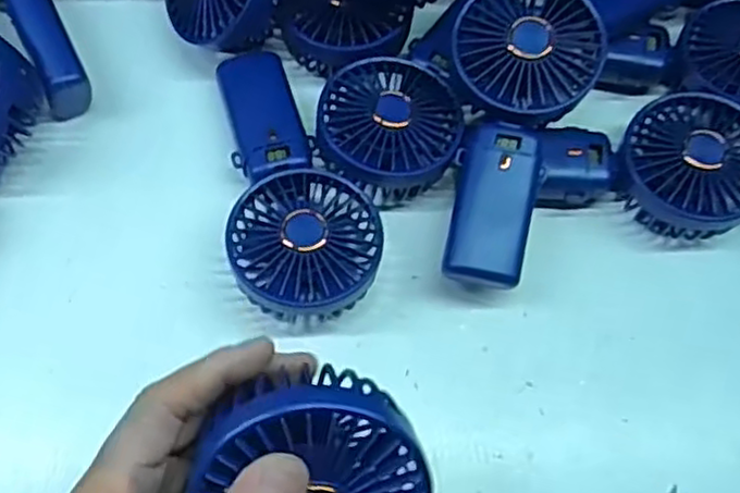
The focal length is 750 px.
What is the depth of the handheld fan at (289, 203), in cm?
45.1
